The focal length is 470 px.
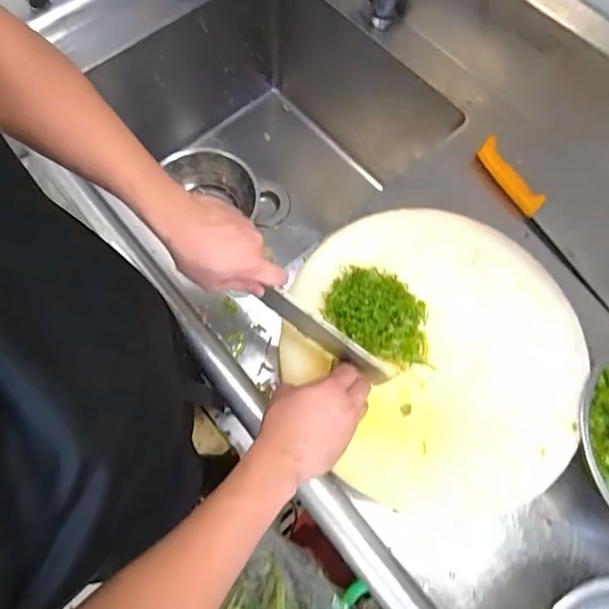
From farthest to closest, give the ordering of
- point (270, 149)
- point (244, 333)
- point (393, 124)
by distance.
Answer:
point (270, 149) > point (393, 124) > point (244, 333)

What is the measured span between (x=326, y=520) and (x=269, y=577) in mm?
191

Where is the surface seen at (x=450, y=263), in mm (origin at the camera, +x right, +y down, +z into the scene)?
(189, -55, 617)

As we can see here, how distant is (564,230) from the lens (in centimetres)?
77.7

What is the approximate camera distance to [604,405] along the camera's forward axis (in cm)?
59.6

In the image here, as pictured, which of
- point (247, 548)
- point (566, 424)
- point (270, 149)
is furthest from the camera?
point (270, 149)

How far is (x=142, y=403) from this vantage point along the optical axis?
37.1 centimetres

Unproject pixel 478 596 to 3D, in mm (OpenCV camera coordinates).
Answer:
(196, 329, 583)

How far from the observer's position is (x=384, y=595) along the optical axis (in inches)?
21.71

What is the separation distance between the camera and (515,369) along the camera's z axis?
22.71 inches

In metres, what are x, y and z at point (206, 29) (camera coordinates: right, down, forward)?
(-0.209, -0.590, 0.935)

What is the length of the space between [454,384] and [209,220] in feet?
1.15

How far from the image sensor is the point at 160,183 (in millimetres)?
418

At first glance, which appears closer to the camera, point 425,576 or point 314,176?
point 425,576

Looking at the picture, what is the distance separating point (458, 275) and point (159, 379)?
1.304ft

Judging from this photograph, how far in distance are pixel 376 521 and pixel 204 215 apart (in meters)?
0.42

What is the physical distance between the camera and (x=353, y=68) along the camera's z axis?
0.93 m

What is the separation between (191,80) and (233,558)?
0.98 metres

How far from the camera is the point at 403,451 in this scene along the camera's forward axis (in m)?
0.54

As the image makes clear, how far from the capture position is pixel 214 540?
0.38m

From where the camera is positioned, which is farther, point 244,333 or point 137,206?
point 244,333

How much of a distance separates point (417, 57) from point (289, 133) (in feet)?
1.41

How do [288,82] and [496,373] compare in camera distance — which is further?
[288,82]
